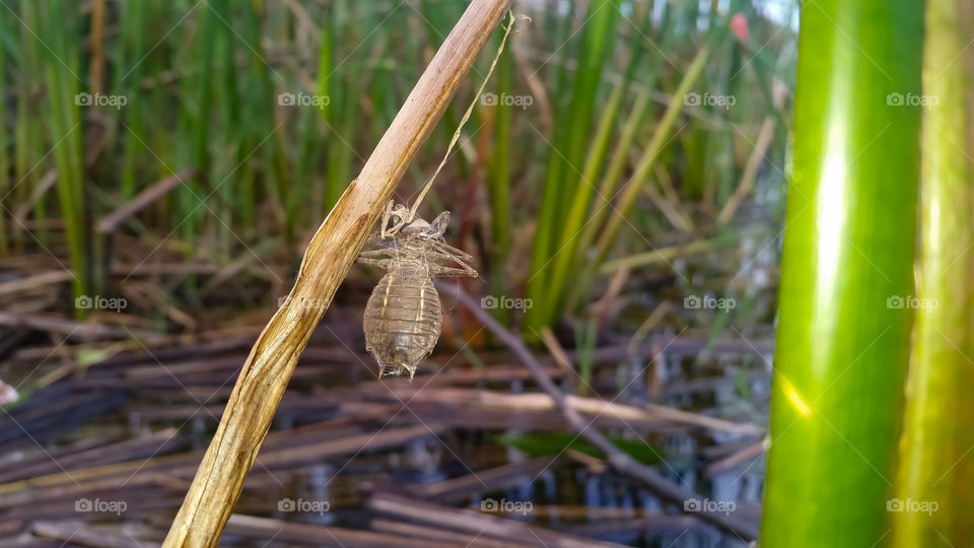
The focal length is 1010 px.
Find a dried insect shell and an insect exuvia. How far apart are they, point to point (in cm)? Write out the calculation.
Dried insect shell: pixel (403, 319), depth ≈ 16.2 cm
Insect exuvia: pixel (409, 290), depth ≈ 16.5 cm
Gap in the image plane ≈ 0.5 cm
Depth gap = 16.5 - 16.2 = 0.3 cm
Distance = √(gap in the image plane² + depth gap²) = √(0.5² + 0.3²) = 0.6 cm
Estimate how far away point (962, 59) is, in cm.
14.7
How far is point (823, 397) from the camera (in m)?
0.139
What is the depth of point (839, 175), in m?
0.140
